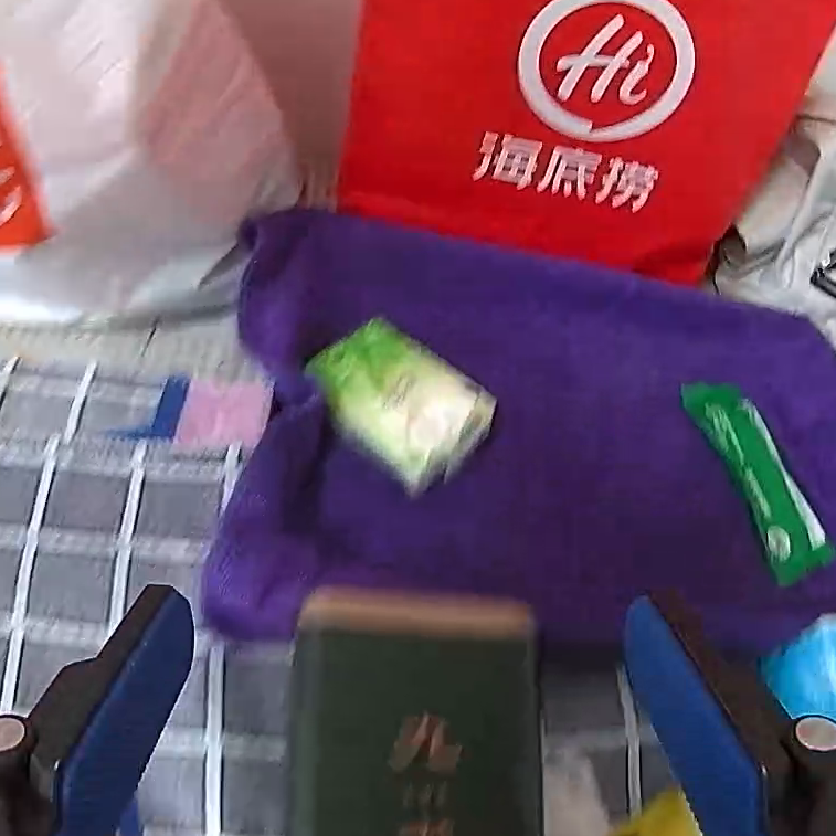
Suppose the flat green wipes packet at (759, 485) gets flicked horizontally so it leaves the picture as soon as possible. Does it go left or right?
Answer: right
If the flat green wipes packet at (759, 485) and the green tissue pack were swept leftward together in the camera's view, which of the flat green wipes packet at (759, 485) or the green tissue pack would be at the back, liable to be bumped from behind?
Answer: the flat green wipes packet
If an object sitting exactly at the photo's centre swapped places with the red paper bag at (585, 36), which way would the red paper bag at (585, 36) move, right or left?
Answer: left
